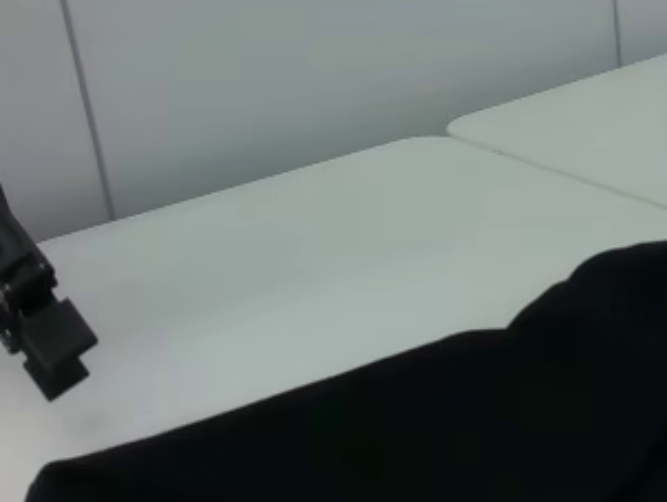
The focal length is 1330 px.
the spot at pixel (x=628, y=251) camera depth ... 24.9in
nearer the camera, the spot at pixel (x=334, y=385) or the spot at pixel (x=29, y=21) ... the spot at pixel (x=334, y=385)
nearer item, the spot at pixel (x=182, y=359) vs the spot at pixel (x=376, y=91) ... the spot at pixel (x=182, y=359)
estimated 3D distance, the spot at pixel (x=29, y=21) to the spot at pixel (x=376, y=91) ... 9.4in
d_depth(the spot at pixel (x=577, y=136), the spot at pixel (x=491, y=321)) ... 9.4in
